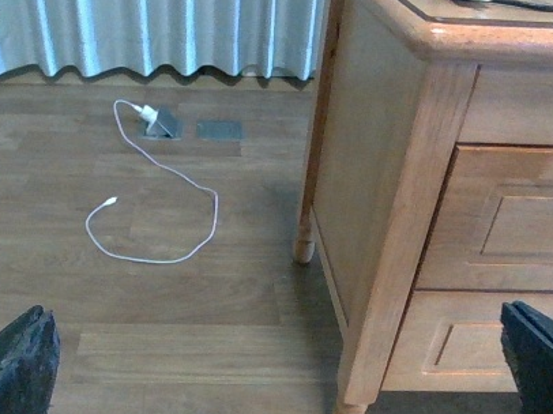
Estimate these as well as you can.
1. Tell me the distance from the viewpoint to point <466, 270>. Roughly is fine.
0.52 m
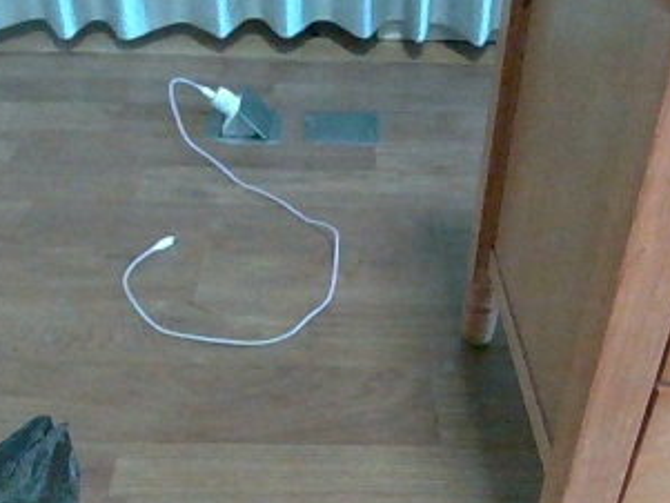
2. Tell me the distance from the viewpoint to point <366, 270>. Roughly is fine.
1.13 m
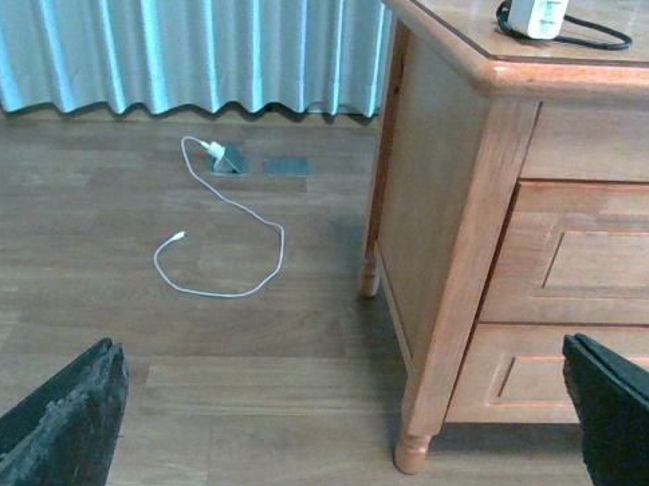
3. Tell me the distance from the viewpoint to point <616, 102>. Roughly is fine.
0.40 m
